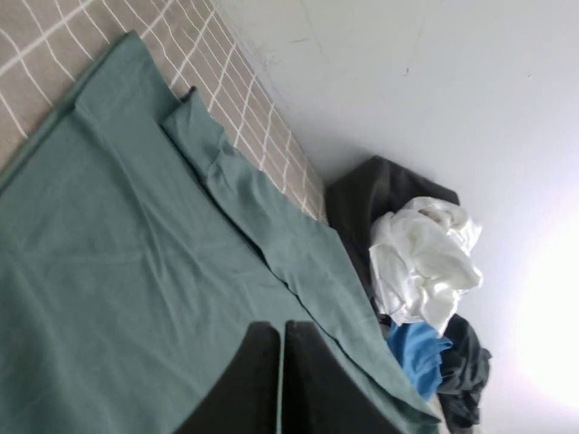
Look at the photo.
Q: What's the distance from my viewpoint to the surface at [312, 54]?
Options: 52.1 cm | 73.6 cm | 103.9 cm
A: 73.6 cm
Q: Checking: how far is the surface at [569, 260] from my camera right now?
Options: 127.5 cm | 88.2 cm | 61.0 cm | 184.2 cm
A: 88.2 cm
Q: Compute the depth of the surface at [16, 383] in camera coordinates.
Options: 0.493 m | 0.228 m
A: 0.228 m
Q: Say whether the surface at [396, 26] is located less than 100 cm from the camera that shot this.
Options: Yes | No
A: Yes
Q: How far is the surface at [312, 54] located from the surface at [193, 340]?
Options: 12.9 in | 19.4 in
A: 19.4 in
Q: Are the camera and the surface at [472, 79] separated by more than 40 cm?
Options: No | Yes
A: Yes
